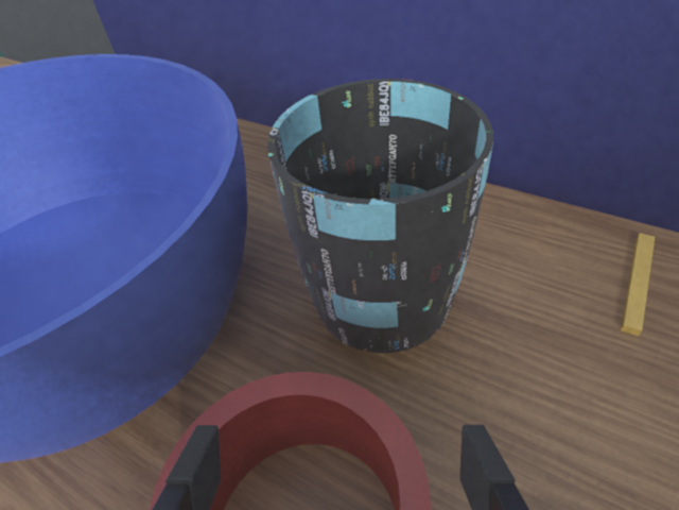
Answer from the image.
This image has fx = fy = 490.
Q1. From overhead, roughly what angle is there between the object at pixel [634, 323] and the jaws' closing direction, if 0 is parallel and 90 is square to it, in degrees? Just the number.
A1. 62

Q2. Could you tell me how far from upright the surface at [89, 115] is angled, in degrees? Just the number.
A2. 10

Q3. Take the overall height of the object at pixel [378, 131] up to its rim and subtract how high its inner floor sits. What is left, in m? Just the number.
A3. 0.105

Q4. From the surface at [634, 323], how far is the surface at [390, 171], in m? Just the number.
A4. 0.150

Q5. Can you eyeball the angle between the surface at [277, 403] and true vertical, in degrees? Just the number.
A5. 1

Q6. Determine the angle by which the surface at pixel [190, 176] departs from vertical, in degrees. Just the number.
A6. 20

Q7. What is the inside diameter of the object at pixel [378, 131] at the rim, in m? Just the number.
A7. 0.088

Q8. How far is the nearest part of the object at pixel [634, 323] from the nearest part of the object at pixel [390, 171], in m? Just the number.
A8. 0.087

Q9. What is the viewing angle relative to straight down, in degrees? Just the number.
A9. 44

